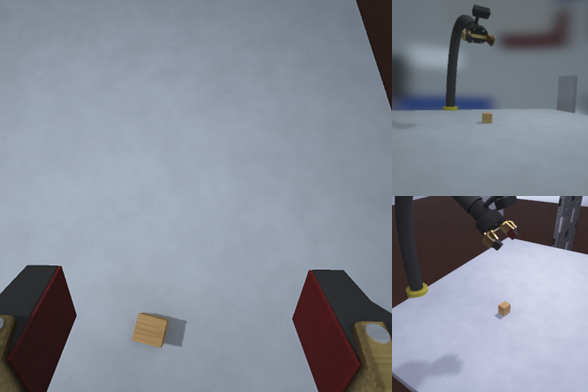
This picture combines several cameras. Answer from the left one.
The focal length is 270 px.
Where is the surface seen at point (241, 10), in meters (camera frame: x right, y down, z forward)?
(0.093, -0.385, 0.569)

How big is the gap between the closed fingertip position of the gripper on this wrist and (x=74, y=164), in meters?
0.408

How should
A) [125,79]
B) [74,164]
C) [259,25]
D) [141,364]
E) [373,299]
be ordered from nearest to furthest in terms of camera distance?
[141,364] < [373,299] < [74,164] < [125,79] < [259,25]

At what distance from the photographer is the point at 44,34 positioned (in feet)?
1.770

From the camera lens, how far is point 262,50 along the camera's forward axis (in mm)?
529

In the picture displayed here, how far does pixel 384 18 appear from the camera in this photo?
1.458m

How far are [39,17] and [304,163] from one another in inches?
23.93

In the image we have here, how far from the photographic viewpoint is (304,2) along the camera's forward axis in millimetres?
580

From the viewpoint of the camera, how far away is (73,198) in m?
0.413

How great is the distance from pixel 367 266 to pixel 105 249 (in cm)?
36.6

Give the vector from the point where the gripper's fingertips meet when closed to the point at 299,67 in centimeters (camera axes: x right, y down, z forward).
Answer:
(19.5, -27.0, 43.0)

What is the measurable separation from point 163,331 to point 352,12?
69.1 centimetres

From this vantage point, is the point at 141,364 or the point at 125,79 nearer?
the point at 141,364

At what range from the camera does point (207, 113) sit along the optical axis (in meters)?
0.474

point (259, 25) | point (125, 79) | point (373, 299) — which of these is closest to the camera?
point (373, 299)

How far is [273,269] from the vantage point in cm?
38.0

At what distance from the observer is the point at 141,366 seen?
334 mm

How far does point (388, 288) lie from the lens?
0.374 meters

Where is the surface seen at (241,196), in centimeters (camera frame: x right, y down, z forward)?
(7.0, 0.2, 41.8)

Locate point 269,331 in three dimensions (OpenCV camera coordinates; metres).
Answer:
(0.093, 0.174, 0.352)

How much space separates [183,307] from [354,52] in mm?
553

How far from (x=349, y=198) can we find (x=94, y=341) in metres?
0.412

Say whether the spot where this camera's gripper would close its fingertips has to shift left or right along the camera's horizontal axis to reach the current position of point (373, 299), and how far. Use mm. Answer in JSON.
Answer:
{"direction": "right", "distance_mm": 237}

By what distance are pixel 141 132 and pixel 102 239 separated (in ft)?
0.620

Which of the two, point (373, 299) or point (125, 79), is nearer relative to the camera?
point (373, 299)

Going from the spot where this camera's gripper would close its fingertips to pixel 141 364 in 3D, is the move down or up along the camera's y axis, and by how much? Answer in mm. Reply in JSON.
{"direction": "down", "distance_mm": 179}
